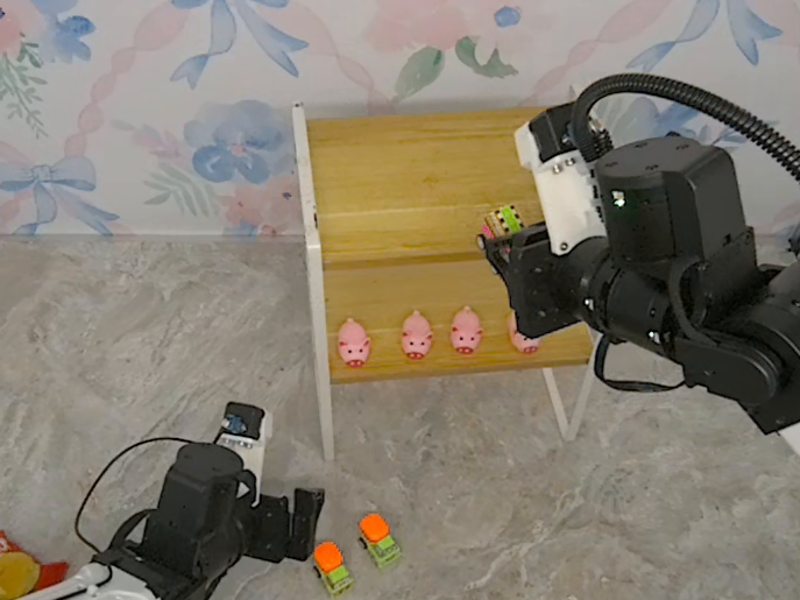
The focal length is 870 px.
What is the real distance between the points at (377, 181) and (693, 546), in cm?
52.6
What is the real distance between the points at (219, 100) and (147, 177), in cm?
16.7
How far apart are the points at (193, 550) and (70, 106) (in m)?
0.644
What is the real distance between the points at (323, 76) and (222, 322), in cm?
33.6
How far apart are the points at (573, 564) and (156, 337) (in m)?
0.577
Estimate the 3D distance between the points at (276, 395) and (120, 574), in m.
0.439
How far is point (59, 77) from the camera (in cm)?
105.7
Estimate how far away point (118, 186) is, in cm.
119.1
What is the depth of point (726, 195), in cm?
45.9
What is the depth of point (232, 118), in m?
1.104
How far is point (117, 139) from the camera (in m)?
1.128
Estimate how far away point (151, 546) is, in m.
0.712
